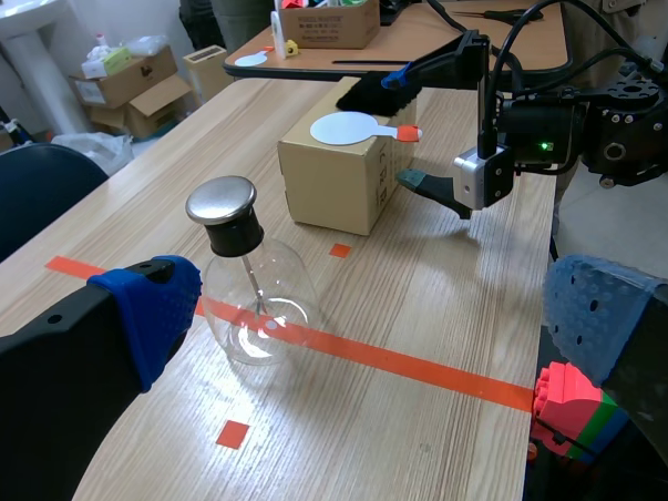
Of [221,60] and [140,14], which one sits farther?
[140,14]

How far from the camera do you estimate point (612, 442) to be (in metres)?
0.295

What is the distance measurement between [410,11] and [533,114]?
2.811ft

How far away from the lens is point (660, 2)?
1038mm

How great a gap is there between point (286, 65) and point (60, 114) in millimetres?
1809

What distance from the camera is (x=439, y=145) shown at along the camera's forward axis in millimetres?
611

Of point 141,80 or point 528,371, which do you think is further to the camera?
point 141,80

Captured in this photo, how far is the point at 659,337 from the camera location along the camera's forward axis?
75 millimetres

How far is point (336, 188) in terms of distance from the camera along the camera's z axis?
45.7 centimetres

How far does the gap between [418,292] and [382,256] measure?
0.199 feet

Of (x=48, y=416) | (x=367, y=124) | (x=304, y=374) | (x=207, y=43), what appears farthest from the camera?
(x=207, y=43)

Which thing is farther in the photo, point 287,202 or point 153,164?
point 153,164

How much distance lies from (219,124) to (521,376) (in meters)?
0.606

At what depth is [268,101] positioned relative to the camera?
2.569 feet

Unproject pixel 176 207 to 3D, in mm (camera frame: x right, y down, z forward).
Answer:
(-205, -56, 569)

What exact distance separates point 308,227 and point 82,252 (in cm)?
27.4

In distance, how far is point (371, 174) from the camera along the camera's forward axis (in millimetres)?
447

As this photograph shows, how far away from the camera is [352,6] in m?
0.868

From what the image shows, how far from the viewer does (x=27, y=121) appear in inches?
87.01

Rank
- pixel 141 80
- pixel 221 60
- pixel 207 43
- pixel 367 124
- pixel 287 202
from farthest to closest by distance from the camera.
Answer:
pixel 207 43, pixel 141 80, pixel 221 60, pixel 287 202, pixel 367 124

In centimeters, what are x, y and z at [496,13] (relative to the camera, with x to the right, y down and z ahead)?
(36.0, -52.4, 95.9)

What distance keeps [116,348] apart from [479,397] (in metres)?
0.309

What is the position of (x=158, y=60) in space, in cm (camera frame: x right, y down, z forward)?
(-89.5, -97.3, 223.1)
